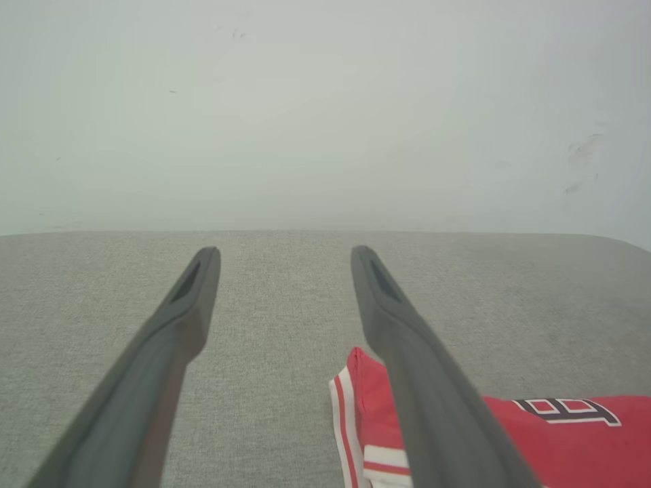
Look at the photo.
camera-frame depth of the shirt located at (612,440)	0.241 m
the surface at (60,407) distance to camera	0.208 m
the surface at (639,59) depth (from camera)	0.646 m
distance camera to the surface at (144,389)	0.058 m
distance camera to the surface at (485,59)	0.593 m
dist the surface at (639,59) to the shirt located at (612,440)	0.763 m
